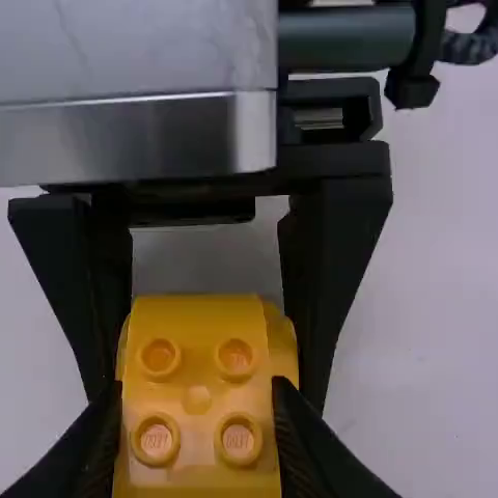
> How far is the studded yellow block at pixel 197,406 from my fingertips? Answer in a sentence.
Measured at the fingertips, my distance to the studded yellow block at pixel 197,406 is 0.9 cm.
